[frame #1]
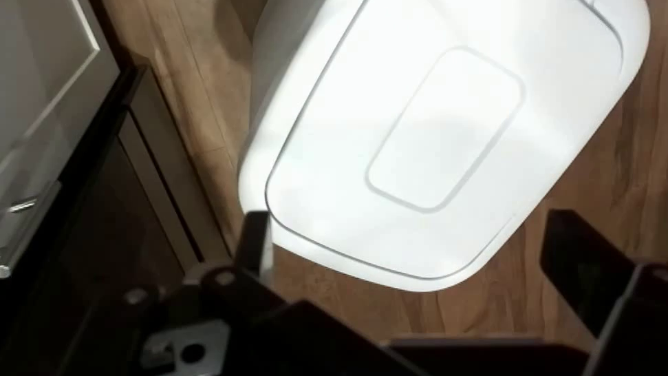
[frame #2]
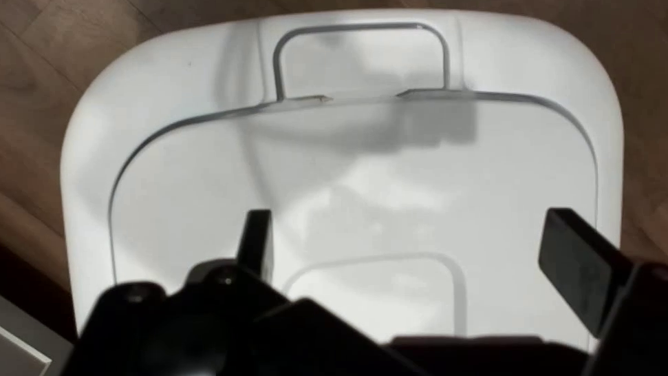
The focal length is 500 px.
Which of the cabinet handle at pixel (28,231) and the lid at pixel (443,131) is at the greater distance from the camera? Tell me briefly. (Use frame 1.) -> Looks like the lid.
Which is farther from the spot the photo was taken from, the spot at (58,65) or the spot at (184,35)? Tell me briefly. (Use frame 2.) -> Probably the spot at (58,65).
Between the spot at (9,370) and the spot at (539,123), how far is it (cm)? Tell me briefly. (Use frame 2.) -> My estimate is 66.9 cm.
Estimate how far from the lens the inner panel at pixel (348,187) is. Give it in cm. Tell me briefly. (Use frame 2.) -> Depth: 25.9 cm.
